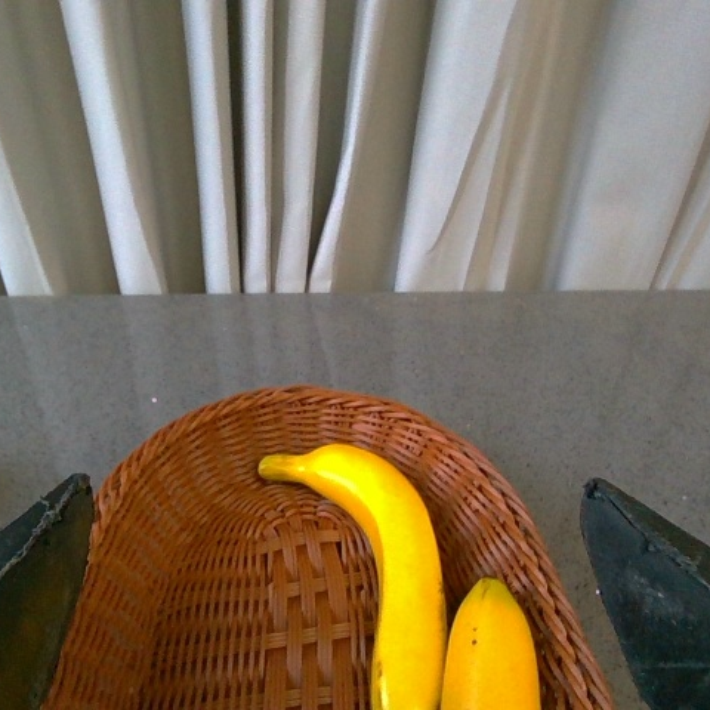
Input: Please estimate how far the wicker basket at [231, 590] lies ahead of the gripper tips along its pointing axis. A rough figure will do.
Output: 14 centimetres
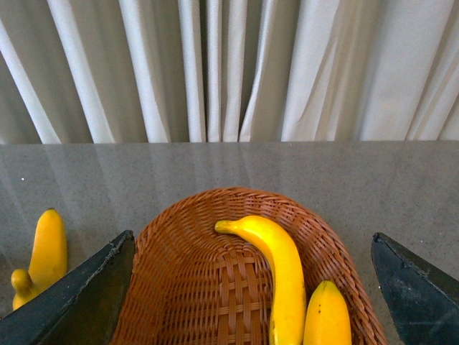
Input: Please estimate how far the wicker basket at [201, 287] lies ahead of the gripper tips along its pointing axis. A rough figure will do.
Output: 14 centimetres
